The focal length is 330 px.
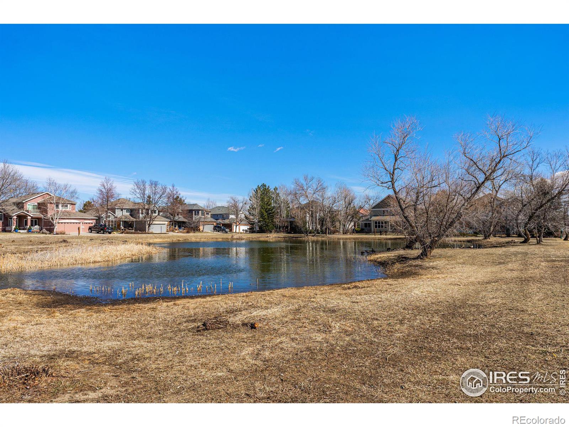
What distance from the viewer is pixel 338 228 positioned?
79.7 metres

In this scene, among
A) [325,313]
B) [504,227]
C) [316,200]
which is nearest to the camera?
[325,313]

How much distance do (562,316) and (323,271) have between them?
1521 centimetres

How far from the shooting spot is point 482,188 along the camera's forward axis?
76.1 ft

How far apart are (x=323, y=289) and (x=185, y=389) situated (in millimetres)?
9346

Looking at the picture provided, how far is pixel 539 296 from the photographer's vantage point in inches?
399

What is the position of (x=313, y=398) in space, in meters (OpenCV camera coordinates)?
(0.41, 2.61, 4.67)

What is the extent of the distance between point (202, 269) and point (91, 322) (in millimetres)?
15615

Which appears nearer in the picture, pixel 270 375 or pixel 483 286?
pixel 270 375

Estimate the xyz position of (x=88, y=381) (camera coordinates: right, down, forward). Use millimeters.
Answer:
(-3132, 2682, 5285)

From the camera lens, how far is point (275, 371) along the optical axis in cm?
559

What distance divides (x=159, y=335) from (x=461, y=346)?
6649mm

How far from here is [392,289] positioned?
1248cm

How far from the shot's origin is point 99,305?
1298cm

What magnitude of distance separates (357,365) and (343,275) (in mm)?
15325

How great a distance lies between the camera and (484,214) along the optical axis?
36.4 metres

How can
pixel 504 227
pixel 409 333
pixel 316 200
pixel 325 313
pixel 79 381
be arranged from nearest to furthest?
pixel 79 381, pixel 409 333, pixel 325 313, pixel 504 227, pixel 316 200

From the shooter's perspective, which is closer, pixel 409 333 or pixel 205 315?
pixel 409 333

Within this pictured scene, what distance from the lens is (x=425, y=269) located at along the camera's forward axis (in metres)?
18.6

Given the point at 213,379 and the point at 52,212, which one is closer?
the point at 213,379

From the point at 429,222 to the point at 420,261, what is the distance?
9.31 feet

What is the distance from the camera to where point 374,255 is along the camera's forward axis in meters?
29.7

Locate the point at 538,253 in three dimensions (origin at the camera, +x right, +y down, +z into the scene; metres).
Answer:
(16.80, 2.67, 21.88)
